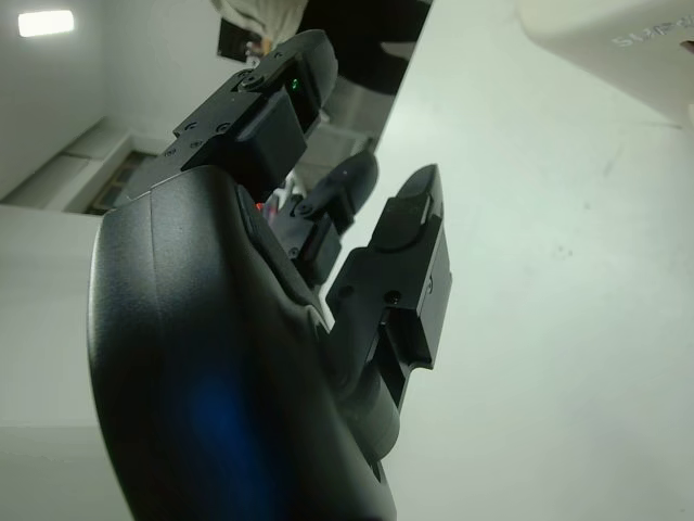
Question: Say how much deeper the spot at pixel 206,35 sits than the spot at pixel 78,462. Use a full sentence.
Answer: The depth of the spot at pixel 206,35 exceeds that of the spot at pixel 78,462 by 5.5 feet.

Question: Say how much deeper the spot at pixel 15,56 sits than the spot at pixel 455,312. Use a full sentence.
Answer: The depth of the spot at pixel 15,56 exceeds that of the spot at pixel 455,312 by 6.0 feet.

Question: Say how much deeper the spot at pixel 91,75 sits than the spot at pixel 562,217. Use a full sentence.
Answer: The depth of the spot at pixel 91,75 exceeds that of the spot at pixel 562,217 by 9.0 feet.

